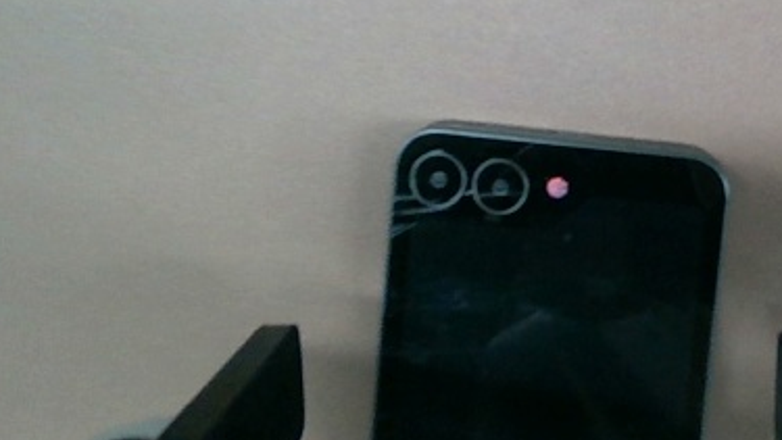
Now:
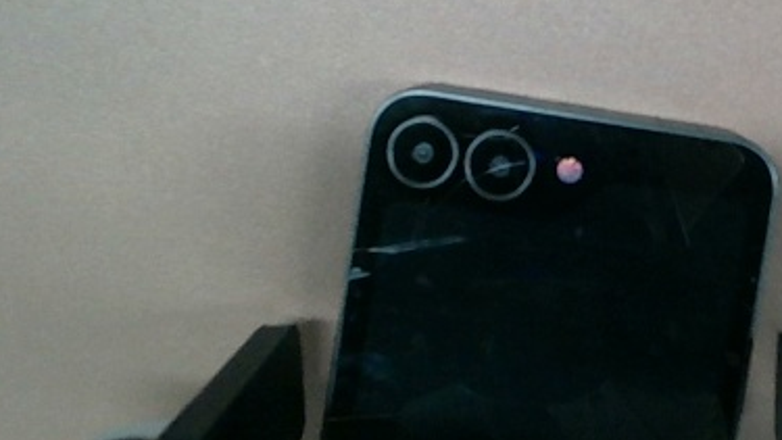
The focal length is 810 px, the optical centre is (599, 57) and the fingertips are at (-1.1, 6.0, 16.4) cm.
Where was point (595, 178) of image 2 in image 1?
[579, 193]
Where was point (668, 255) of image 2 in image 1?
[641, 254]
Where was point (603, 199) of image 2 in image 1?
[586, 209]
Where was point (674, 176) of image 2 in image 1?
[644, 188]
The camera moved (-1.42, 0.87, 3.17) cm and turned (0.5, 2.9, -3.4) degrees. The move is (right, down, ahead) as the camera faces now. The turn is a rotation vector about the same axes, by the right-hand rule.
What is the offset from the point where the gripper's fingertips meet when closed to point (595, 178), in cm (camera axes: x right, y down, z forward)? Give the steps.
Match in image 1: (579, 193)
Lens distortion: small
With the camera's turn undone = (579, 193) rotated by (-0.5, -2.9, 3.4) degrees = (530, 198)
Disparity in x = 530 - 595 = -65 px
Pixels from centre = 530 - 599 = -69 px
Depth = (focal length × move right - pixels from centre × move ahead) / disparity = (810 × (-1.42) - (-69) × 3.17) / (-65) = (-1150.2 - (-218.73)) / (-65) = -931.47 / (-65) = 14.3 cm
Right of the camera = (x - centre x) × depth / focal length = (595 - 599) × 14.3 / 810 = -0.1 cm
Down from the camera = (y - centre y) × depth / focal length = (178 - 57) × 14.3 / 810 = 2.1 cm
Offset = (right, down, depth) - fingertips = (-0.1, 2.1, 14.3) - (-1.1, 6.0, 16.4) = (1.0, -3.9, -2.1) cm
Between the fingers? no
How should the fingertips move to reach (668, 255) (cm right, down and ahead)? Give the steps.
Match in image 1: (641, 254)
Lens distortion: small
With the camera's turn undone = (641, 254) rotated by (-0.5, -2.9, 3.4) degrees = (588, 262)
Disparity in x = 588 - 668 = -80 px
Pixels from centre = 588 - 599 = -11 px
Depth = (focal length × move right - pixels from centre × move ahead) / disparity = (810 × (-1.42) - (-11) × 3.17) / (-80) = (-1150.2 - (-34.87)) / (-80) = -1115.33 / (-80) = 13.9 cm
Right of the camera = (x - centre x) × depth / focal length = (668 - 599) × 13.9 / 810 = 1.2 cm
Down from the camera = (y - centre y) × depth / focal length = (255 - 57) × 13.9 / 810 = 3.4 cm
Offset = (right, down, depth) - fingertips = (1.2, 3.4, 13.9) - (-1.1, 6.0, 16.4) = (2.3, -2.6, -2.5) cm
Between the fingers? no
